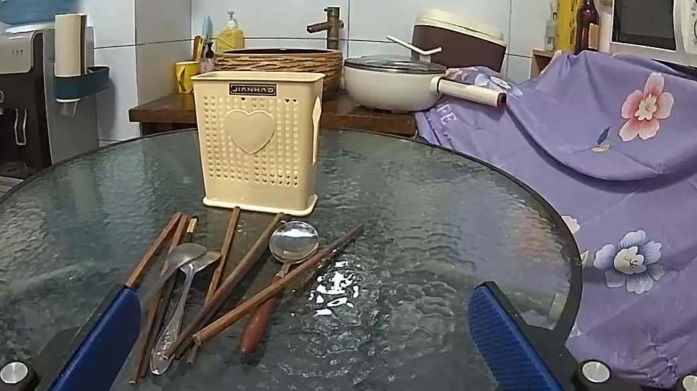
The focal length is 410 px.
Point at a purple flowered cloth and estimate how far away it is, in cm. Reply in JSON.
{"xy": [630, 172], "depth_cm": 58.7}
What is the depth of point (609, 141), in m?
0.704
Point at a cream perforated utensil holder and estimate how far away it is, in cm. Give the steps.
Position in the image: (257, 121)
Edges: (250, 210), (258, 71)
Size in pixels = sqrt((258 - 250)^2 + (210 - 71)^2) = 139 px
Real size: about 16.1 cm
Distance from the camera = focal length * real size / size in pixels = 410 * 16.1 / 139 = 47.5 cm
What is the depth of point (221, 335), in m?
0.277
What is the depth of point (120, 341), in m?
0.093
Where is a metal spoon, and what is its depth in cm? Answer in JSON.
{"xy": [294, 241], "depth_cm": 38.3}
